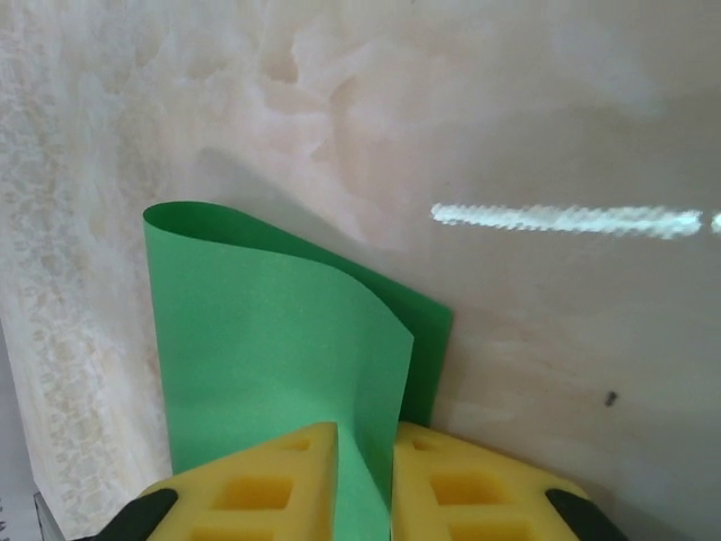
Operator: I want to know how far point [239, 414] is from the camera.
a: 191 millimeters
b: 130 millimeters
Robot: b
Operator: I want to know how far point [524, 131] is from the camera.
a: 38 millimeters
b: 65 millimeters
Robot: b
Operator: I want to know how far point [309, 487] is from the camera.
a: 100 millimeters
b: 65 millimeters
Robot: b
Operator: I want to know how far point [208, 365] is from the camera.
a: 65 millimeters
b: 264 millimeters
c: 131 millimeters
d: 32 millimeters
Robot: c
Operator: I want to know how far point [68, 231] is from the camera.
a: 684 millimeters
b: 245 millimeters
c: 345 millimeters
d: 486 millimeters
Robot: b
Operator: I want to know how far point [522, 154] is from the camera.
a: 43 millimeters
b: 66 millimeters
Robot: b
